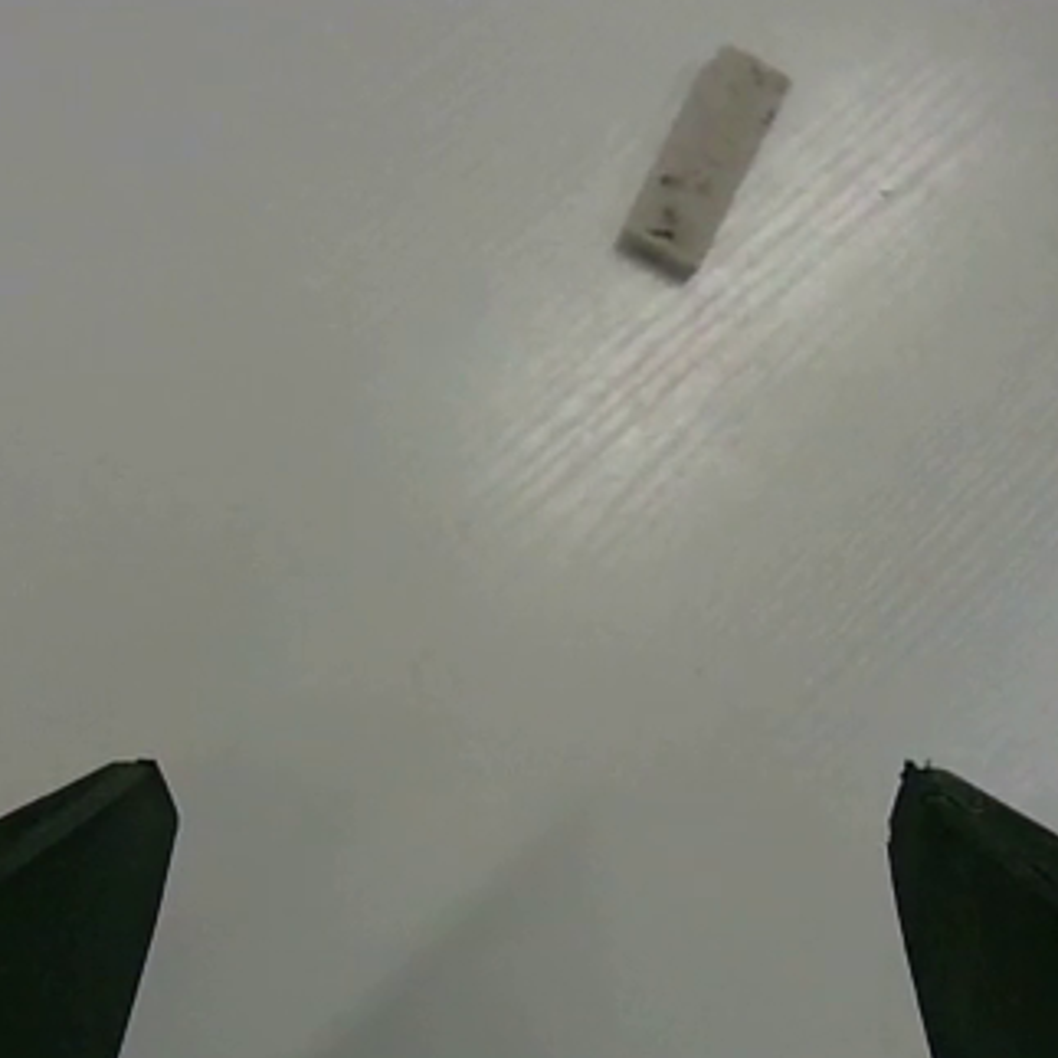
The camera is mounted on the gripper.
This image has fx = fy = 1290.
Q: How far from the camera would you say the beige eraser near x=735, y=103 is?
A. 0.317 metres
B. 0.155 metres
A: A. 0.317 metres
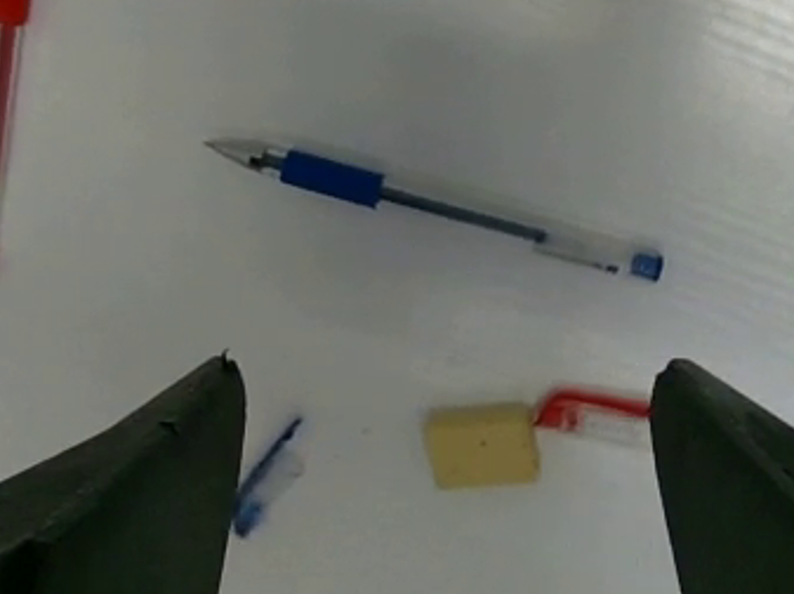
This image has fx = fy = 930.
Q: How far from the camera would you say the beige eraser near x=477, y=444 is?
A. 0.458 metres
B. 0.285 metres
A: B. 0.285 metres
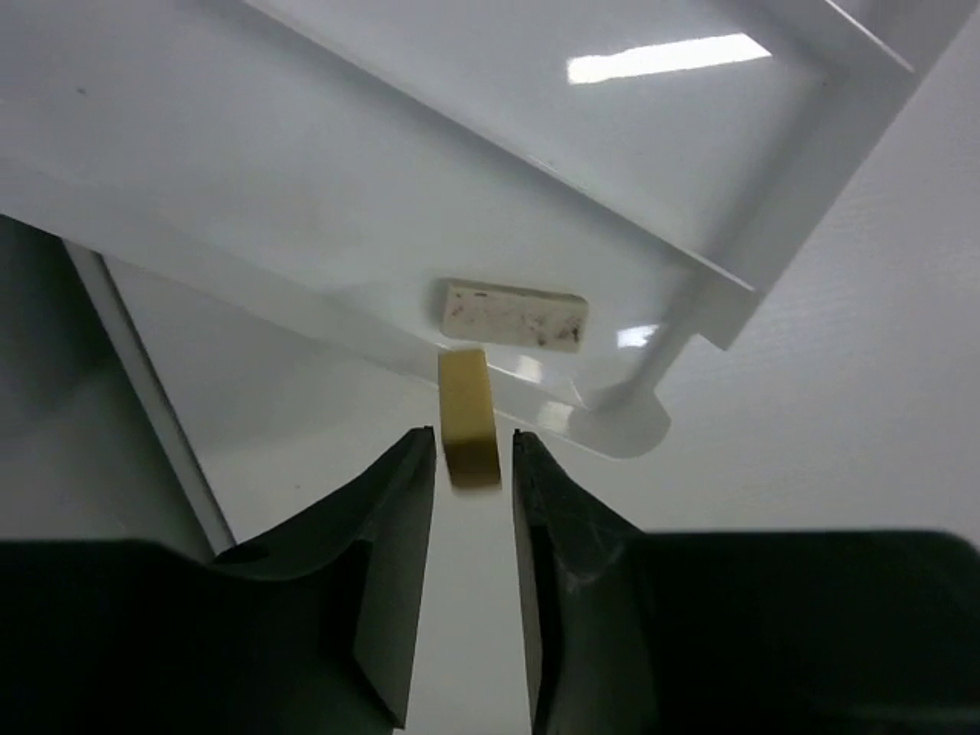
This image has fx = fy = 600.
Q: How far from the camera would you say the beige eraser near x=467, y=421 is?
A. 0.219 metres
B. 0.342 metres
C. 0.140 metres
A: C. 0.140 metres
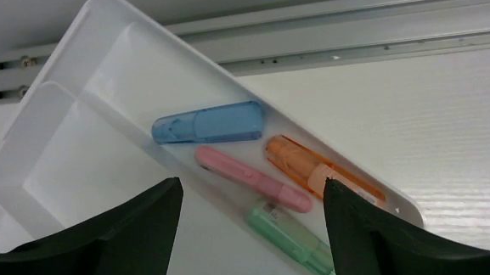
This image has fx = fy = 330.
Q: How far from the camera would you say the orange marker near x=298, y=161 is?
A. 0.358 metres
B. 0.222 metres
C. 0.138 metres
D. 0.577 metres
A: B. 0.222 metres
